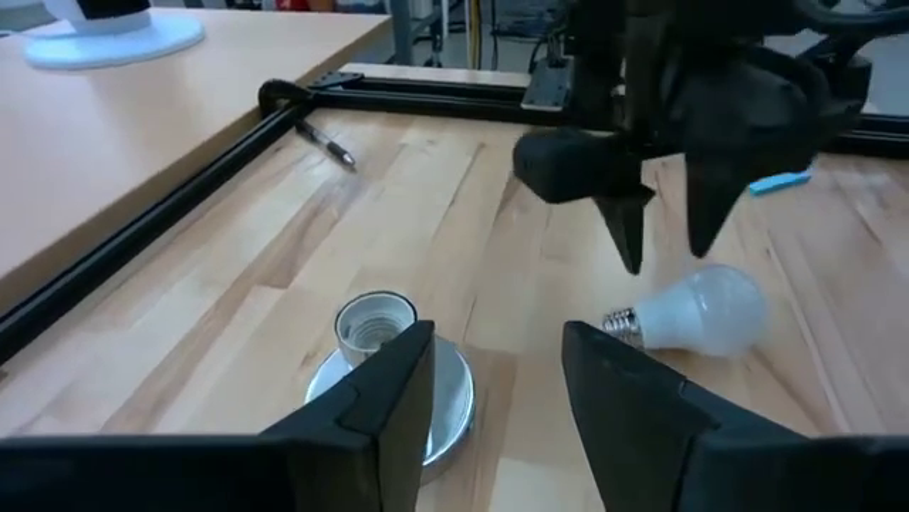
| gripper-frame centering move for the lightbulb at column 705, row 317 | 13.3 cm to the right, 6.7 cm down |
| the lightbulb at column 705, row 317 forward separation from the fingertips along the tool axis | 14.4 cm |
